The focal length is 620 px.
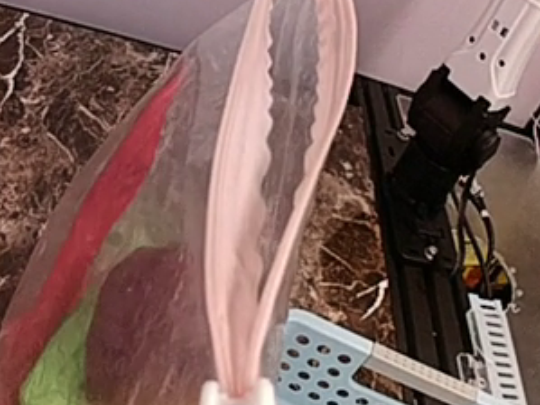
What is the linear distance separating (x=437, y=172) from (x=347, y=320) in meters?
0.180

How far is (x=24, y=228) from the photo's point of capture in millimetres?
450

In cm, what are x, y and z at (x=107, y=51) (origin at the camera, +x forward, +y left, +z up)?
(64.5, 17.7, 16.3)

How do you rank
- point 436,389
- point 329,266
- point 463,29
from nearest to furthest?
point 436,389, point 329,266, point 463,29

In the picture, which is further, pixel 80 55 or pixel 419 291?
pixel 80 55

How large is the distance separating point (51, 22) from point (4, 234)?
12.26 inches

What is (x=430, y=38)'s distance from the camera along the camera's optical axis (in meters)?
0.738

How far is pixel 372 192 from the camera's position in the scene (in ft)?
2.066

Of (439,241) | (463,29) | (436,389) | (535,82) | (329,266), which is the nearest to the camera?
(436,389)

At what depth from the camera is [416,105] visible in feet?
1.831

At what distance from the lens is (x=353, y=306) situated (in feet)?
1.683

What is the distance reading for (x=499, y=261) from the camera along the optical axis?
61.5cm

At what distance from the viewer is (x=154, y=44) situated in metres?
0.743

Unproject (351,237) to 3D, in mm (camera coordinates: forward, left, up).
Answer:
(570, -75, -33)

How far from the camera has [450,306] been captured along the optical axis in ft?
1.804

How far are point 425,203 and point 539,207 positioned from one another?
212mm

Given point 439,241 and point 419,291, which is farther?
point 439,241

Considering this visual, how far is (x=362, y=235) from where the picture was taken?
57.7 cm

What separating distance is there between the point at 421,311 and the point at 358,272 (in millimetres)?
67

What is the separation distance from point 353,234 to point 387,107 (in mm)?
238

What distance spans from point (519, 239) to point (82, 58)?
20.32 inches

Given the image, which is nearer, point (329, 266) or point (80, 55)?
point (329, 266)

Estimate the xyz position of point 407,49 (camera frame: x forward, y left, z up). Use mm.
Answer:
(751, -174, 190)
